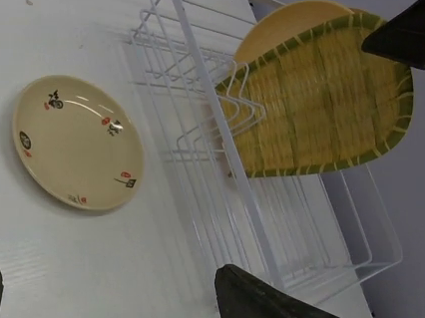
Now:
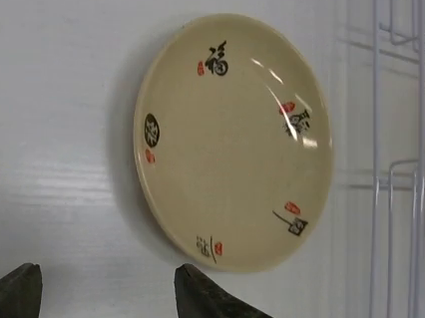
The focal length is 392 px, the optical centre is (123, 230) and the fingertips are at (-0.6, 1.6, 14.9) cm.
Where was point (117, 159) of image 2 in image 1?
[8, 157]
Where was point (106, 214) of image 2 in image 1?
[9, 187]
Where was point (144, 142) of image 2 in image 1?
[22, 146]
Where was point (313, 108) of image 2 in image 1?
[121, 118]
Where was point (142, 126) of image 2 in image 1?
[19, 138]
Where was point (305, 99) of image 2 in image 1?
[115, 114]
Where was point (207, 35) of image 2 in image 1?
[45, 88]
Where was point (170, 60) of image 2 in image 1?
[26, 102]
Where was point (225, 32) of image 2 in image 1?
[56, 85]
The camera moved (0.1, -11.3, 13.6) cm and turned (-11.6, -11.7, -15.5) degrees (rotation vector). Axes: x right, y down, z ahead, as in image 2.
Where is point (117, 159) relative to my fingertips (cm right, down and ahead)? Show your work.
In image 1: (8, 157)
Lens distortion: small
Corrected for the turn = (8, 157) rotated by (11.6, 11.7, 15.5) degrees = (121, 56)
Shift in y = 56 - 159 = -103 px
Pixels from centre = 56 - 230 = -174 px
Depth = (focal length × move down - pixels from centre × move ahead) / shift = (392 × (-11.3) - (-174) × 13.6) / (-103) = (-4429.6 - (-2366.4)) / (-103) = -2063.2 / (-103) = 20.0 cm
Right of the camera = (x - centre x) × depth / focal length = (117 - 123) × 20.0 / 392 = -0.3 cm
Down from the camera = (y - centre y) × depth / focal length = (159 - 230) × 20.0 / 392 = -3.6 cm
Offset = (right, down, depth) - fingertips = (-0.3, -3.6, 20.0) - (-0.6, 1.6, 14.9) = (0.3, -5.2, 5.1) cm
If I closed now, would that point be between the fingertips? no
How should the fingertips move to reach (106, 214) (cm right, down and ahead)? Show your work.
In image 1: (9, 187)
Lens distortion: small
Corrected for the turn = (9, 187) rotated by (11.6, 11.7, 15.5) degrees = (114, 88)
Shift in y = 88 - 214 = -126 px
Pixels from centre = 88 - 230 = -142 px
Depth = (focal length × move down - pixels from centre × move ahead) / shift = (392 × (-11.3) - (-142) × 13.6) / (-126) = (-4429.6 - (-1931.2)) / (-126) = -2498.4 / (-126) = 19.8 cm
Right of the camera = (x - centre x) × depth / focal length = (106 - 123) × 19.8 / 392 = -0.9 cm
Down from the camera = (y - centre y) × depth / focal length = (214 - 230) × 19.8 / 392 = -0.8 cm
Offset = (right, down, depth) - fingertips = (-0.9, -0.8, 19.8) - (-0.6, 1.6, 14.9) = (-0.3, -2.4, 4.9) cm
If I closed now, would that point be between the fingertips? no
